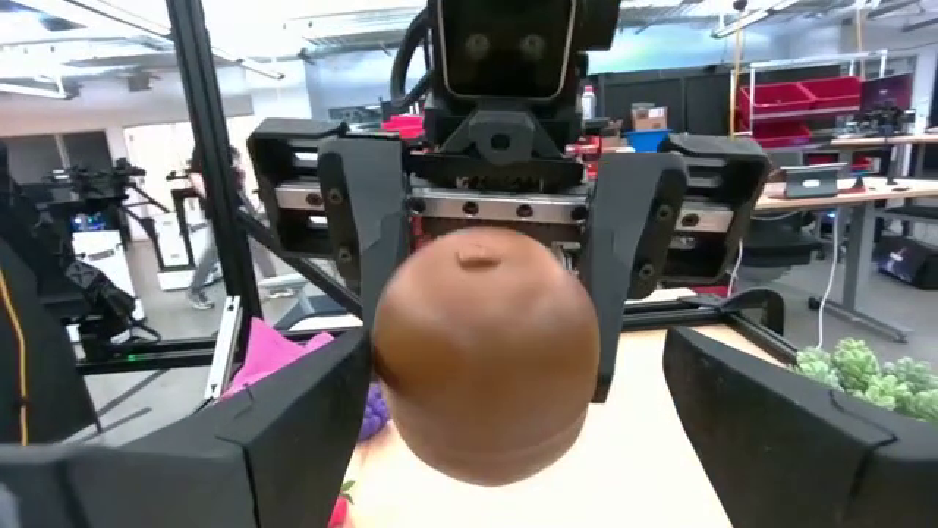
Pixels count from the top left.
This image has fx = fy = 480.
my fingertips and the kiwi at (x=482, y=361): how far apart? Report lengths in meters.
0.020 meters
